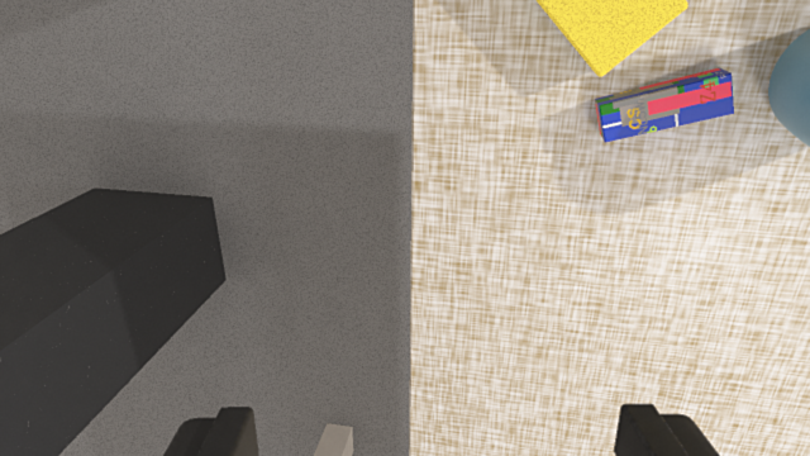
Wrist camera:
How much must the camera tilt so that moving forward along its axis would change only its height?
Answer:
about 27°
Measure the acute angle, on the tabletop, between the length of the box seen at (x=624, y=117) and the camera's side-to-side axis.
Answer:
about 17°
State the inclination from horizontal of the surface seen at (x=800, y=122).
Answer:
about 88°
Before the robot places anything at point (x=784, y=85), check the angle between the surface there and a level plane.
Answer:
about 86°
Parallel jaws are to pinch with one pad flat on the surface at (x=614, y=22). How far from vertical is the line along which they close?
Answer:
about 0°
